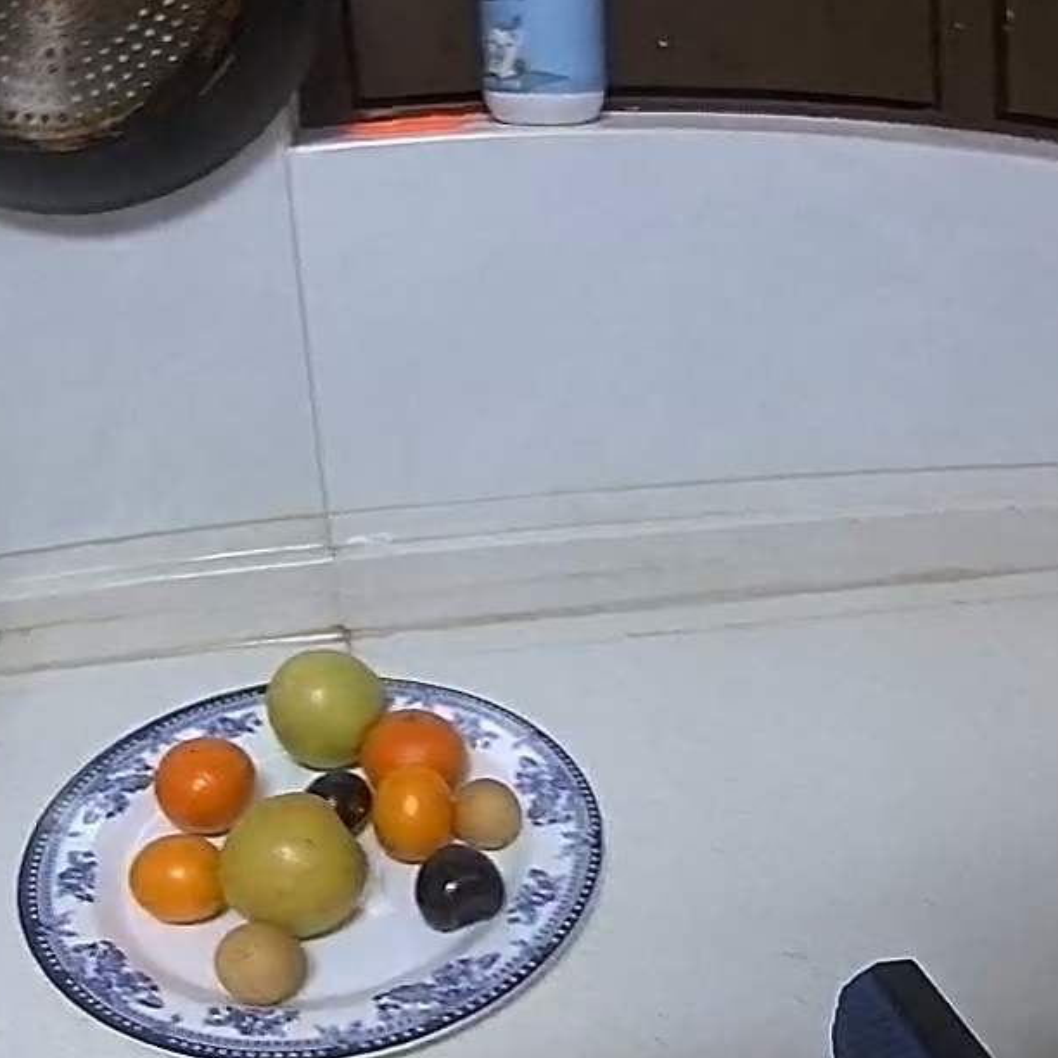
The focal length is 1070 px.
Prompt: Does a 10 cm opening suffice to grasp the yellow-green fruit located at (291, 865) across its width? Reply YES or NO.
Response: YES

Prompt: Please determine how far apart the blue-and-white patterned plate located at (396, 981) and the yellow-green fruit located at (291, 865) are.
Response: ~5.1 cm

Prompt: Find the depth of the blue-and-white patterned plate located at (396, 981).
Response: ~33.8 cm

